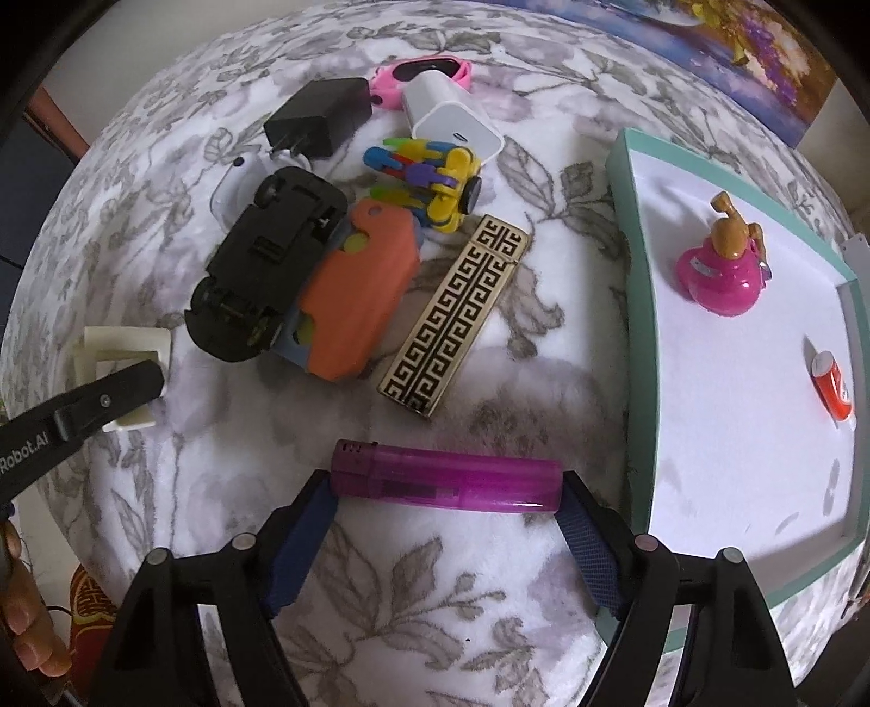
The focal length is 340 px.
**Question:** how far the gold rectangular lighter at pixel (454, 316) from the orange plastic toy at pixel (356, 297)
Tell me briefly.
**Answer:** Approximately 3.4cm.

**Question:** Depth reading at the gold rectangular lighter at pixel (454, 316)? Tell me briefly.
**Answer:** Roughly 11.1cm from the viewpoint.

**Question:** How far is it from the glossy white charger cube at pixel (454, 117) over to the teal-rimmed white tray at pixel (642, 305)? Tell me briefly.
**Answer:** Looks like 10.5cm.

**Question:** Ignore everything else; how wide is the gold rectangular lighter at pixel (454, 316)? Tell me briefly.
**Answer:** About 2.0cm.

